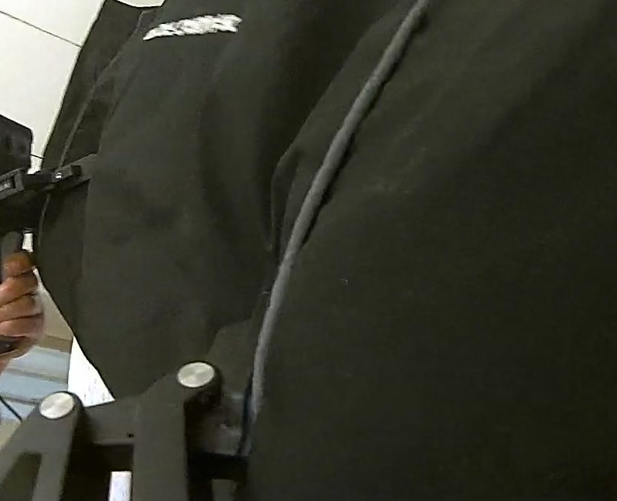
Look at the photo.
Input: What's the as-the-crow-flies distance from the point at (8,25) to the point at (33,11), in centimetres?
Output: around 8.9 cm
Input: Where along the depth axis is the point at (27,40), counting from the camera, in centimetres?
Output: around 114.0 cm
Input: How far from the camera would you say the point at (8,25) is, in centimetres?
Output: around 109.2 cm
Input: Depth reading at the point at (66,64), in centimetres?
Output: around 123.5 cm
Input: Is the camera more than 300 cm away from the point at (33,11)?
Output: no
